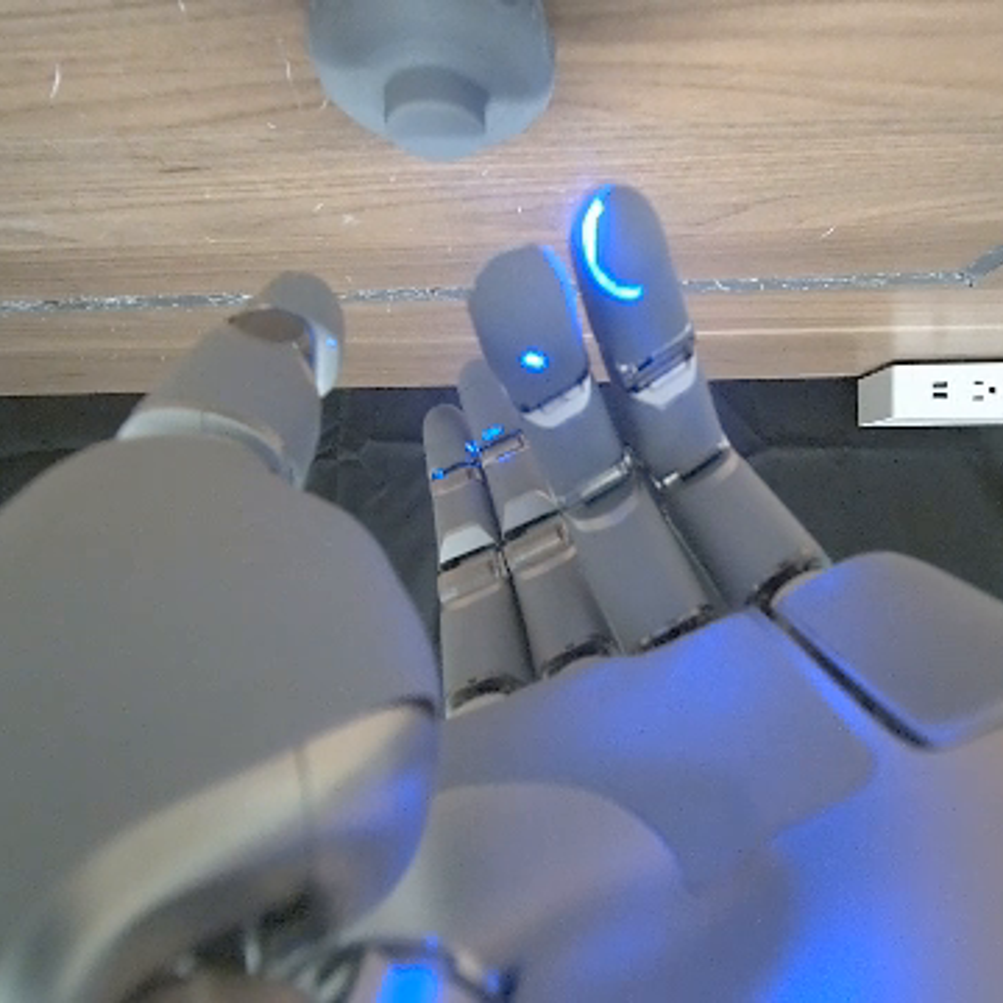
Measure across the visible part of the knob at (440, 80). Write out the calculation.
Actual span ~ 5.8 cm
Endpoints: (319, 80), (555, 80)
Span in the image = 555 - 319 = 236 px
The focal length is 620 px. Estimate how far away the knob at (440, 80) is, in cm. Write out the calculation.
Distance from the camera = focal length * actual span / span in the image = 620 * 5.8 / 236 = 15.2 cm
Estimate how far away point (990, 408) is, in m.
0.55
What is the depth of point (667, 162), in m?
0.22
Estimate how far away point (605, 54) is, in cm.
17.1
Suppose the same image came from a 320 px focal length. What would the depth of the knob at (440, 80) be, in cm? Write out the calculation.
Distance from the camera = focal length * actual span / span in the image = 320 * 5.8 / 236 = 7.9 cm
